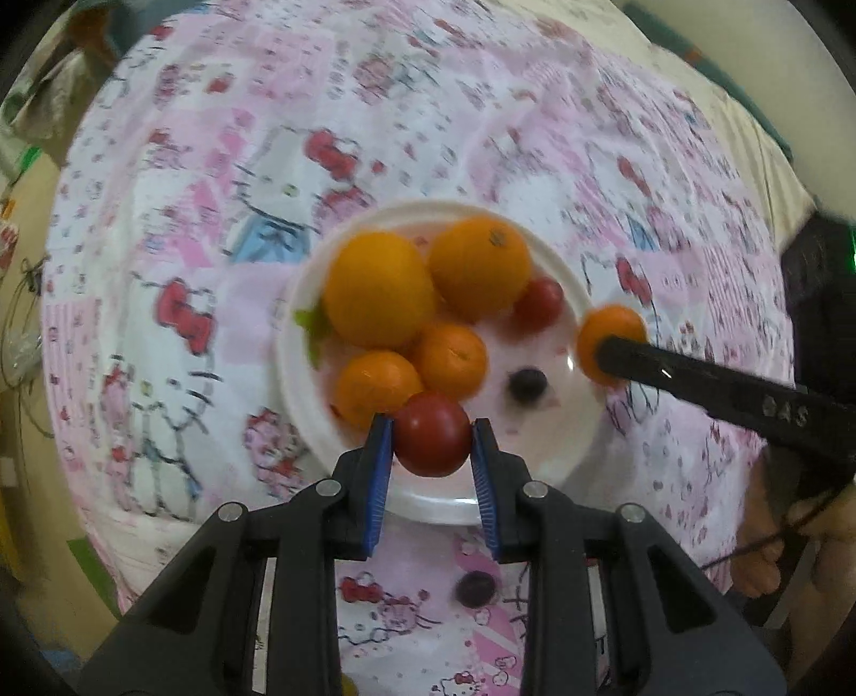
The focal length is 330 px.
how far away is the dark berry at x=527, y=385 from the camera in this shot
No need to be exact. Roughly 19 cm.
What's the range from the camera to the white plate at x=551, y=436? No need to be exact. Roughly 18 cm.
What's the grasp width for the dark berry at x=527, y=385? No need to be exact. I'd estimate 2 cm.
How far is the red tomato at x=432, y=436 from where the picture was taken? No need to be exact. It's roughly 11 cm from the lens.
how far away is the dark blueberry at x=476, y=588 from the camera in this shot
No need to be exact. Roughly 16 cm from the viewpoint.
